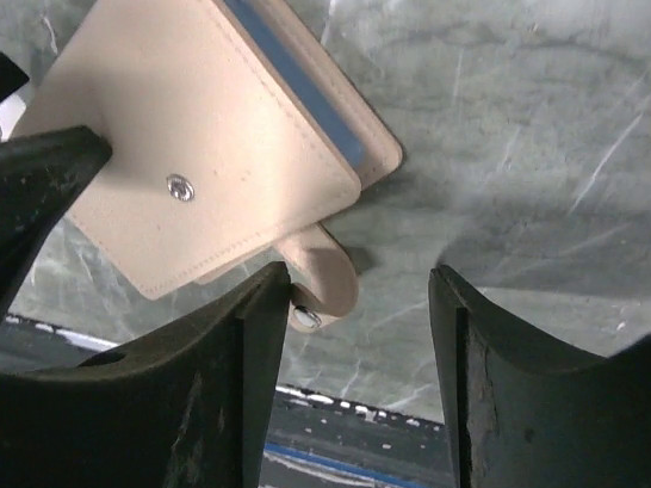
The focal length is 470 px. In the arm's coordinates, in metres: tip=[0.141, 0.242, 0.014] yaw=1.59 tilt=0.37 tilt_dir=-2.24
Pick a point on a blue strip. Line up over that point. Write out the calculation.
Blue strip: pixel (340, 467)
Where the gripper would land: (373, 255)
Error right in the picture ≈ -0.018 m
Error up in the picture ≈ -0.155 m
Picture right, in the arm's axes = (cos(yaw), sin(yaw)) = (cos(1.59), sin(1.59)) = (-0.019, 1.000)
Picture up, in the arm's axes = (-sin(yaw), cos(yaw)) = (-1.000, -0.019)
Move = error right × picture right + error up × picture up = -0.018 × (-0.019, 1.000) + (-0.155) × (-1.000, -0.019) = (0.155, -0.015) m
Target = tip + move = (0.141, 0.242) + (0.155, -0.015) = (0.296, 0.227) m
Distance to move = √(0.155² + (-0.015)²) = 0.156 m
Lined up already (within 0.02 m)? 0.156 ≥ 0.02, so no
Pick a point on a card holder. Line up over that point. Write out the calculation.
Card holder: pixel (221, 168)
Where the gripper would land: (373, 255)
Error right in the picture ≈ -0.035 m
Error up in the picture ≈ 0.040 m
Picture right, in the arm's axes = (cos(yaw), sin(yaw)) = (cos(1.59), sin(1.59)) = (-0.019, 1.000)
Picture up, in the arm's axes = (-sin(yaw), cos(yaw)) = (-1.000, -0.019)
Move = error right × picture right + error up × picture up = -0.035 × (-0.019, 1.000) + 0.040 × (-1.000, -0.019) = (-0.039, -0.036) m
Target = tip + move = (0.141, 0.242) + (-0.039, -0.036) = (0.102, 0.206) m
Distance to move = √((-0.039)² + (-0.036)²) = 0.053 m
Lined up already (within 0.02 m)? 0.053 ≥ 0.02, so no
